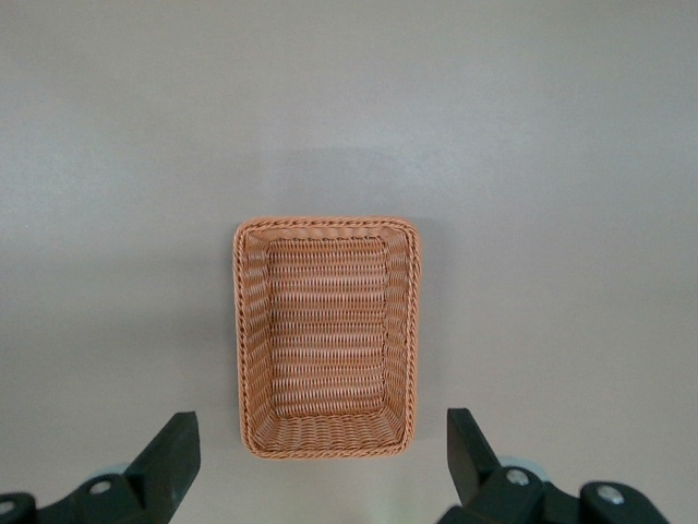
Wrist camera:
In the gripper's forward direction, the gap from the tips to the basket at pixel (x=325, y=226) measures thirty-nine centimetres.
In the wrist camera frame, the gripper points at the basket at pixel (x=325, y=226) by going up.
